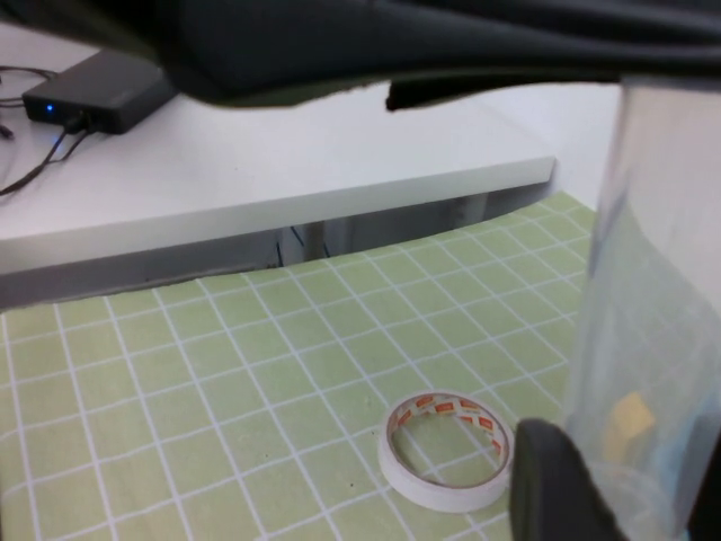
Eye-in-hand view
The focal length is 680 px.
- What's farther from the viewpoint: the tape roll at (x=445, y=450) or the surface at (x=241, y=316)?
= surface at (x=241, y=316)
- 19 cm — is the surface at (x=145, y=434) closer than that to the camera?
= nope
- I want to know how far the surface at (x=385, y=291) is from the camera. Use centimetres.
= 59.7
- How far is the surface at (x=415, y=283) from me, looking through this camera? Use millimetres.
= 609
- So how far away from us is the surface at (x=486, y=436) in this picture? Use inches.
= 18.5
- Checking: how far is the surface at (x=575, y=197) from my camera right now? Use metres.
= 0.751
